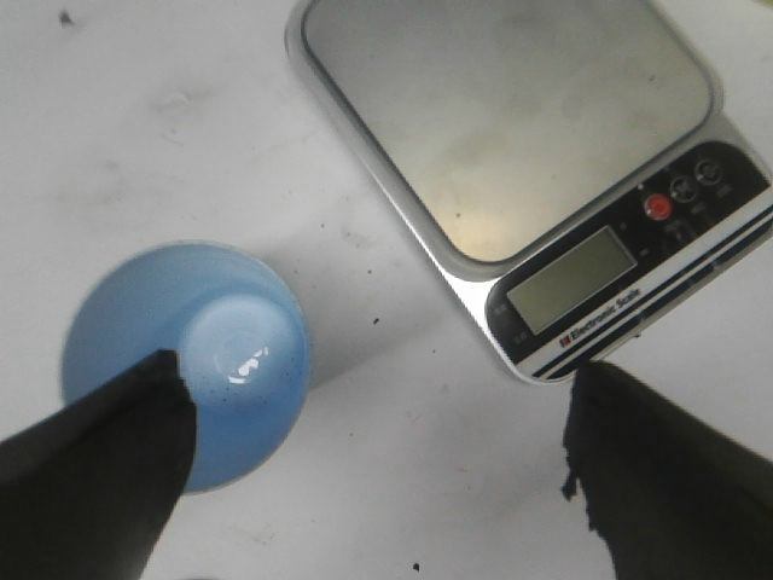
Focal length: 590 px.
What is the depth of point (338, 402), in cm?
26.1
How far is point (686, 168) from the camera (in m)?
0.260
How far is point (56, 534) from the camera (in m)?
0.073
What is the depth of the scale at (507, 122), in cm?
25.1
